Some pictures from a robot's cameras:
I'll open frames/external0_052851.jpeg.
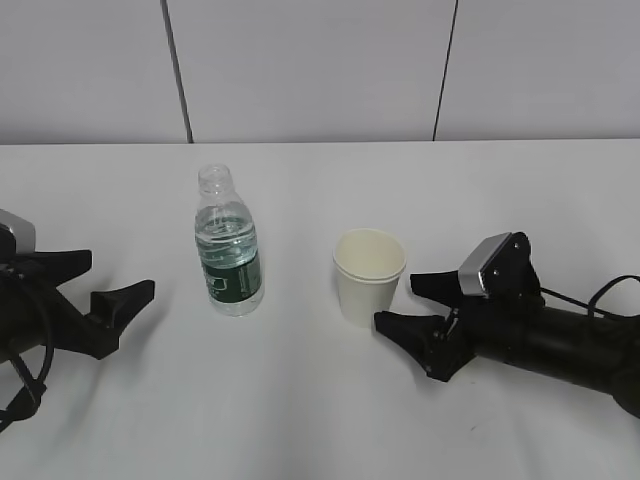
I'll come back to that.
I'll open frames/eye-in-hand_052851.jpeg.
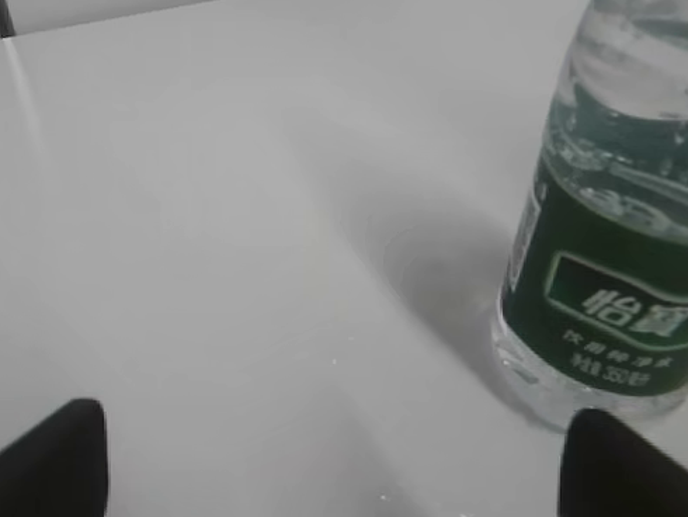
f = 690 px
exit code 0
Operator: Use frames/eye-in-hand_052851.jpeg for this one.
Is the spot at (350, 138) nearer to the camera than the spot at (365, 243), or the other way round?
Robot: spot at (365, 243)
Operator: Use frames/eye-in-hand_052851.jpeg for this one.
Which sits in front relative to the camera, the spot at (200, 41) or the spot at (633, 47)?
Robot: spot at (633, 47)
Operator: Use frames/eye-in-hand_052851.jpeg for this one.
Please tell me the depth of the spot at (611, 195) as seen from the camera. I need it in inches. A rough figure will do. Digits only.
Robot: 6
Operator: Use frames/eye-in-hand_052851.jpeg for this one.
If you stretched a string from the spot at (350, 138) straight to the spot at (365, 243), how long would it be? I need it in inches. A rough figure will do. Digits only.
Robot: 3
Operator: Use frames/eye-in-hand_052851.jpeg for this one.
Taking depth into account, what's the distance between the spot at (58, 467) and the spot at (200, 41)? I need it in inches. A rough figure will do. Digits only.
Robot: 12
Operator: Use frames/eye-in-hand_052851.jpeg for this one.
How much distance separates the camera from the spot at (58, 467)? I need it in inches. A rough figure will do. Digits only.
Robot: 4
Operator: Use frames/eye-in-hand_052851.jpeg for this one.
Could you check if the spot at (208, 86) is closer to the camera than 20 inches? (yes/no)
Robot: yes
